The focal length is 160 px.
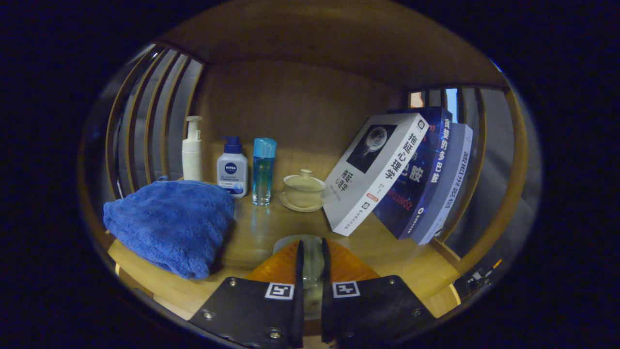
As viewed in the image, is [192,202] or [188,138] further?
[188,138]

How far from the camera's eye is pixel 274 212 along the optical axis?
0.272 m

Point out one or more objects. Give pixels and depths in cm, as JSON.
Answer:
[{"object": "countertop", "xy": [388, 252], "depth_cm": 19.8}]

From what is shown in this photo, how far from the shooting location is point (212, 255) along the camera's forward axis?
11.8cm

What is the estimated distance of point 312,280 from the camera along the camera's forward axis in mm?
92

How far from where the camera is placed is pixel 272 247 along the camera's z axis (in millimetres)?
184

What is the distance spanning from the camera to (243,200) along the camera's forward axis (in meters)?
0.289

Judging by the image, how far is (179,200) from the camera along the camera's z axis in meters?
0.135

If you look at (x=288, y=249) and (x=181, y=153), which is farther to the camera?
(x=181, y=153)

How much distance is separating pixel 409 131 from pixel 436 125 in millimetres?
58

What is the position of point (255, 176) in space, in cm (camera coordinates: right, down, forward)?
(-10.0, -1.0, 26.6)

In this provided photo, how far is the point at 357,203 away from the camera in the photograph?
0.697 feet

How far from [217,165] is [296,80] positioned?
26.7 centimetres

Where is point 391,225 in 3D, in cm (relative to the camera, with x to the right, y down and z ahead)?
(14.7, 9.5, 26.3)

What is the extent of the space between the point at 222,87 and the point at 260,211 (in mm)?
335

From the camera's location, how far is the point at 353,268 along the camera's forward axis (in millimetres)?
84

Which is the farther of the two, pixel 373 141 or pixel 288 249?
pixel 373 141

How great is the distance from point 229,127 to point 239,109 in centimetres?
5.2
